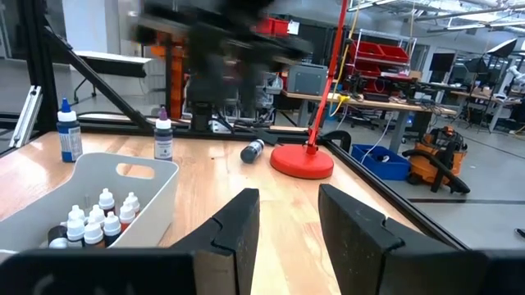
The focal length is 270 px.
**Question:** Suppose a person claims the cap seen at 107,201 is closer to the lens than the purple bottle seen at 162,123. Is that person wrong or right?
A: right B: wrong
**Answer:** A

**Question:** Would the purple bottle seen at 162,123 need a longer hook than the cap seen at 107,201 to pull it in to the camera?
A: no B: yes
**Answer:** B

**Question:** Where should a robot be, right or left of the purple bottle seen at 162,123, to push it away from the side edge of the picture it's nearest?
A: left B: right
**Answer:** A

**Question:** If paint floods the photo upward from the bottom, does the purple bottle seen at 162,123 stay clear of it longer than the cap seen at 107,201?
A: yes B: no
**Answer:** A

